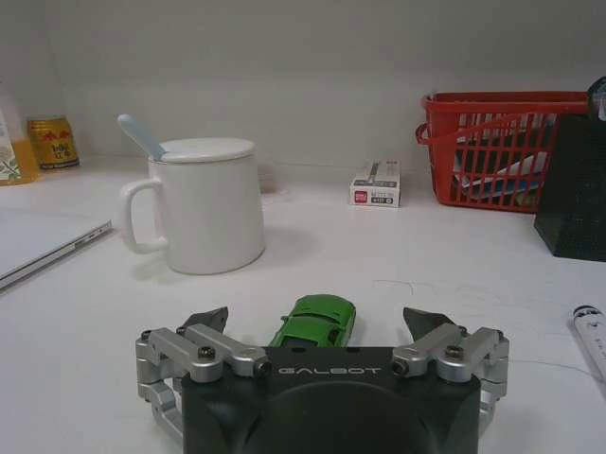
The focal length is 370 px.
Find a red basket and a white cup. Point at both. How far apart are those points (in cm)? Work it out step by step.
Red basket: pixel (490, 141), depth ≈ 37.6 cm
White cup: pixel (204, 180), depth ≈ 27.0 cm
Gap in the image plane ≈ 27.0 cm
Depth gap = 37.6 − 27.0 = 10.6 cm
Total distance = √(gap in the image plane² + depth gap²) = √(27.0² + 10.6²) = 29.0 cm
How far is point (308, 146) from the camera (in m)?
0.628
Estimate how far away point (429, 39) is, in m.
0.511
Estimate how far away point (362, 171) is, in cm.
50.0
